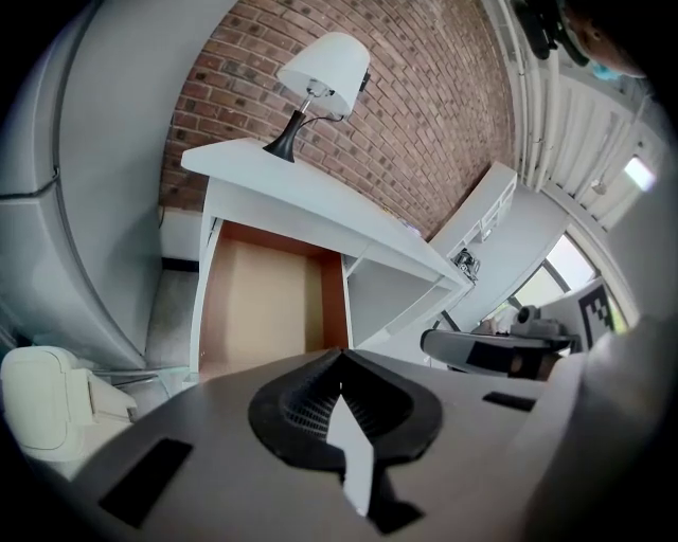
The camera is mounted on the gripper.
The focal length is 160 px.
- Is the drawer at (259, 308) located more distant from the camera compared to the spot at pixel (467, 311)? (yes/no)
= No
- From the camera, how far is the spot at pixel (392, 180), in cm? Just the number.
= 92.9
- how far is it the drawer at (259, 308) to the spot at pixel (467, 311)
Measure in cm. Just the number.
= 296.6
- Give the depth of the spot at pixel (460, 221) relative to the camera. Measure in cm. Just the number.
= 136.1
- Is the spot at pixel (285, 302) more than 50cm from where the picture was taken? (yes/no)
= No
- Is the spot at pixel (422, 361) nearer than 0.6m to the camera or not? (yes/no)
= No
